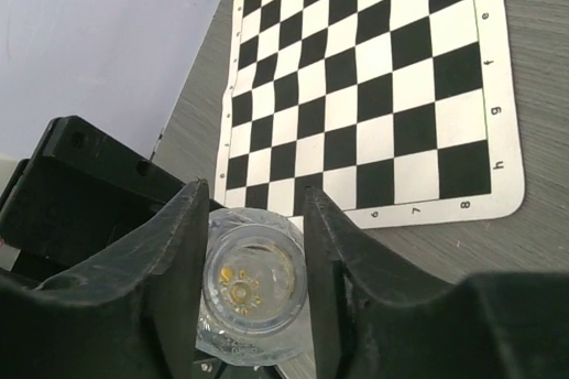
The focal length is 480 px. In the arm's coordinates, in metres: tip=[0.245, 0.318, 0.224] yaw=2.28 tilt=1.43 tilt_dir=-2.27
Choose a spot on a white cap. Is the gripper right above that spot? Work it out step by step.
White cap: pixel (252, 283)
Where the gripper would land: (538, 281)
Error right in the image ≈ -0.008 m
Error up in the image ≈ -0.025 m
Image right, in the arm's axes = (cos(yaw), sin(yaw)) = (cos(2.28), sin(2.28)) = (-0.651, 0.759)
Image up, in the arm's axes = (-sin(yaw), cos(yaw)) = (-0.759, -0.651)
Move = error right × image right + error up × image up = -0.008 × (-0.651, 0.759) + (-0.025) × (-0.759, -0.651) = (0.024, 0.010) m
New position = tip + move = (0.245, 0.318) + (0.024, 0.010) = (0.269, 0.328) m
Distance to move = √(0.024² + 0.010²) = 0.026 m
Lined up (within 0.02 m)? 0.026 ≥ 0.02, so no
